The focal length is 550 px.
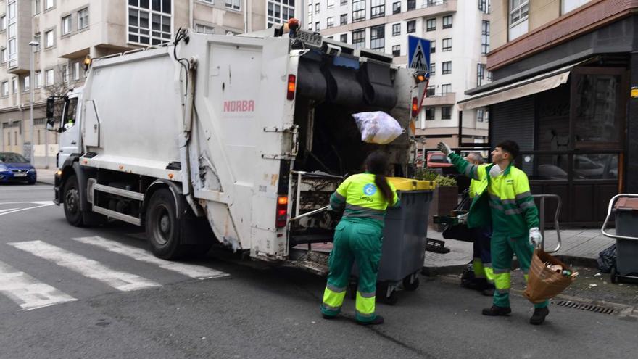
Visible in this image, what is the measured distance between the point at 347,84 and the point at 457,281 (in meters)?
2.75

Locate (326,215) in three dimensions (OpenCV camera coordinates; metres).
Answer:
(0.09, 0.42, 6.46)

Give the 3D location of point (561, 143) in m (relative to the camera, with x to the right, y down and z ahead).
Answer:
(5.04, -0.75, 11.52)

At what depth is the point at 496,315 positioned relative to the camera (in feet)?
17.3

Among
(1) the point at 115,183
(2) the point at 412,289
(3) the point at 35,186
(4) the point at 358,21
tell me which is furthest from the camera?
(4) the point at 358,21

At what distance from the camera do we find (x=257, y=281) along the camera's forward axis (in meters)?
6.38

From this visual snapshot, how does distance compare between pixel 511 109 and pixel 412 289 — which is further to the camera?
pixel 511 109

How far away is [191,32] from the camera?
270 inches

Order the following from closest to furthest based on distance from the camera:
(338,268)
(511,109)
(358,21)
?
(338,268) → (511,109) → (358,21)

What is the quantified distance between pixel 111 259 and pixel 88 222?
113 inches

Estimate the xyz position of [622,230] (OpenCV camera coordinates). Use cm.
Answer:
(353, 60, 645)

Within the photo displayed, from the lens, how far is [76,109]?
9984mm

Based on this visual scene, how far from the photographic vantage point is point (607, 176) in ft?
33.8

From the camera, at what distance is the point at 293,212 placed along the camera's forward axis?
591 centimetres

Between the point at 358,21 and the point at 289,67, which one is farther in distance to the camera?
the point at 358,21

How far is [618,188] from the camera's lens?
10195 millimetres

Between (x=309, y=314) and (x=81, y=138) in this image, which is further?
(x=81, y=138)

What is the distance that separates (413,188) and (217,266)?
290 cm

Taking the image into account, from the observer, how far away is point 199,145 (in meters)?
6.75

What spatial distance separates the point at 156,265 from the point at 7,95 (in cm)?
4392

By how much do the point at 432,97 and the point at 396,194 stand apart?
4953 centimetres

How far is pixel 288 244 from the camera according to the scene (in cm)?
583

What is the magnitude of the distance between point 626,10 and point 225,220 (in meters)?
7.84
